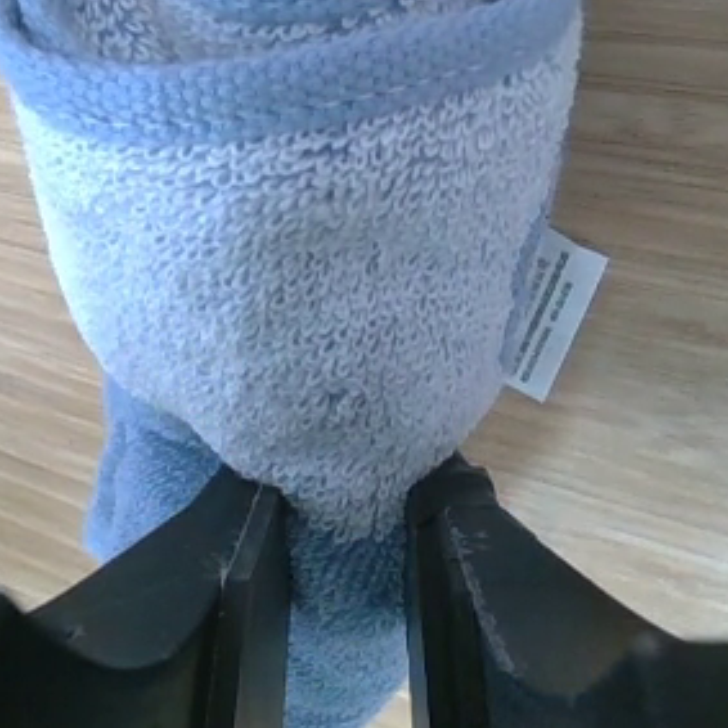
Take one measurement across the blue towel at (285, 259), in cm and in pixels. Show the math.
Physical size ≈ 5.2 cm
Edge pixels: (37, 193), (516, 321)
Size in pixels = √((516 − 37)² + (321 − 193)²) = 496 px
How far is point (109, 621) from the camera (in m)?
0.077
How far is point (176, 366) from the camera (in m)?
0.102
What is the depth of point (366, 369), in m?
0.102
